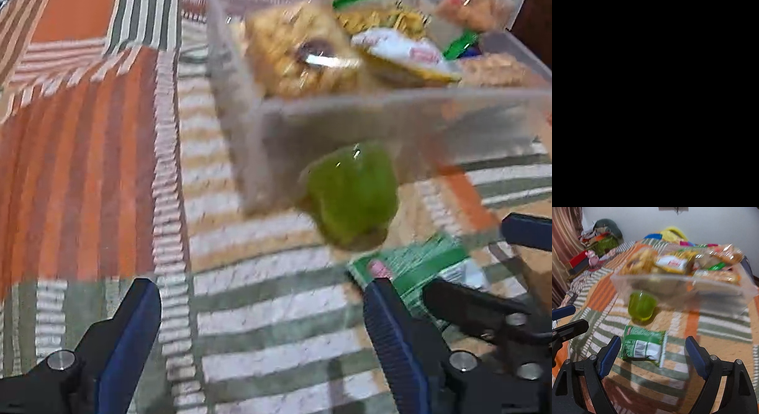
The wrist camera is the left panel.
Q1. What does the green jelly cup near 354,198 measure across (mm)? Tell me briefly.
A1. The green jelly cup near 354,198 measures 48 mm across.

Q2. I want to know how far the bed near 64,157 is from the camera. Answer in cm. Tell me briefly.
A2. The estimated depth of the bed near 64,157 from the camera is 23.8 cm.

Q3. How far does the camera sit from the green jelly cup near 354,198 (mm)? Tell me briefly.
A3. From the lens, the green jelly cup near 354,198 is about 191 mm away.

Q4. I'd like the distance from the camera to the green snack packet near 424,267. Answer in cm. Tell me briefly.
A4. In this image, the depth of the green snack packet near 424,267 is roughly 17.4 cm.

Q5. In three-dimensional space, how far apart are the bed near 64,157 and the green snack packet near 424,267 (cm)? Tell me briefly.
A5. Between the bed near 64,157 and the green snack packet near 424,267, the distance is 23.4 cm.

